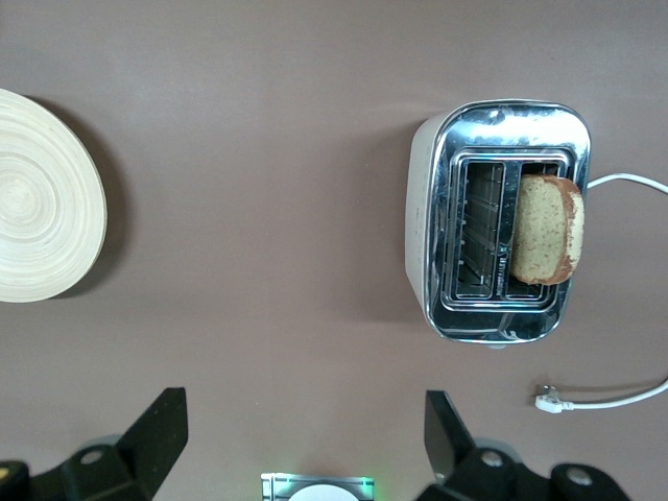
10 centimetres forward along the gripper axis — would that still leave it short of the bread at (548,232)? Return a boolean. True
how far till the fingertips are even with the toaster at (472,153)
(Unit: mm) About 230 millimetres.
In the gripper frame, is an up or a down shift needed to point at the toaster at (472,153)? Up.
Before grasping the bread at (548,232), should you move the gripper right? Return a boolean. True
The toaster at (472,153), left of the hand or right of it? Right.
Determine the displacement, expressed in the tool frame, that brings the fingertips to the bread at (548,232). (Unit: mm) Right: 209 millimetres / up: 54 millimetres / forward: 214 millimetres.
